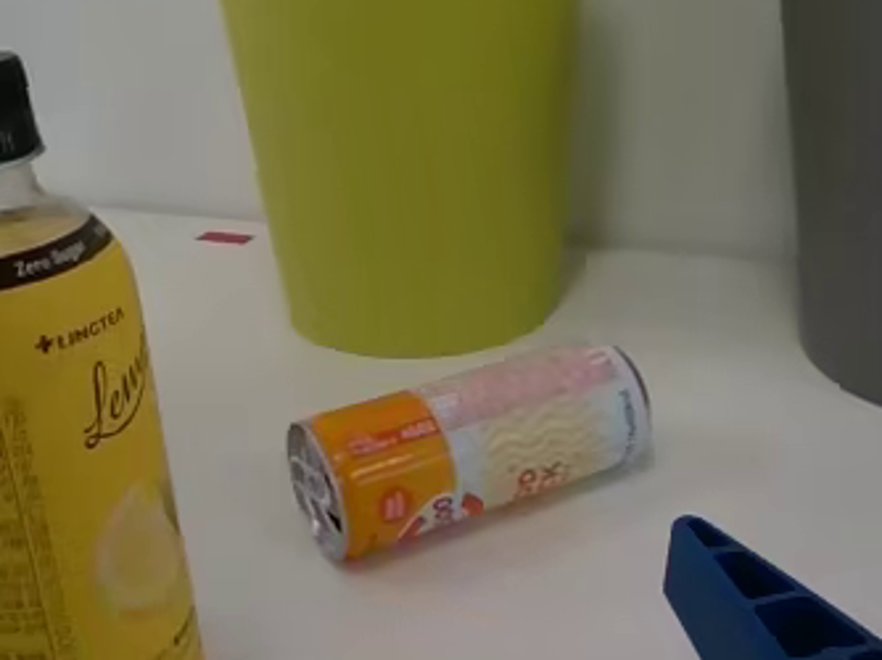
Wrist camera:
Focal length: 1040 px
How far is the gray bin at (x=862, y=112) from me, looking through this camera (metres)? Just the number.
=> 0.399
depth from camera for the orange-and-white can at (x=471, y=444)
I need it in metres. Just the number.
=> 0.372
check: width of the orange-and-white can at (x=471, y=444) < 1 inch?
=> no
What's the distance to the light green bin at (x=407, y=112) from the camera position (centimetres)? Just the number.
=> 48.9
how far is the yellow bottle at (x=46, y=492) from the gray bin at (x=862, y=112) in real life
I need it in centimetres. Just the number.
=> 34.3
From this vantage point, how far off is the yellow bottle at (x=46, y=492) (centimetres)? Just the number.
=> 22.5
